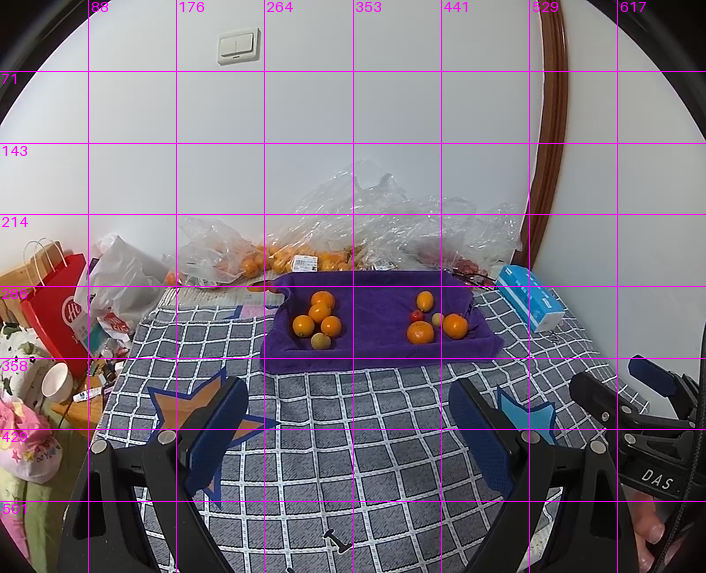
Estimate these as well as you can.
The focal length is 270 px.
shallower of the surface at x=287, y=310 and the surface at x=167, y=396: surface at x=167, y=396
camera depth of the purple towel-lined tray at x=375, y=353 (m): 0.364
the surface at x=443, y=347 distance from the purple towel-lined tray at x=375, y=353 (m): 0.103
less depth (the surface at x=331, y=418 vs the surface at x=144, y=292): surface at x=331, y=418
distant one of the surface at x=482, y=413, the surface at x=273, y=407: surface at x=273, y=407
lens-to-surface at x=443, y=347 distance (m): 0.377
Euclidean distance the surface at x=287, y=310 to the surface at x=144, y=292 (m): 0.402
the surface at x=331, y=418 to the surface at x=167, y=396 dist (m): 0.231
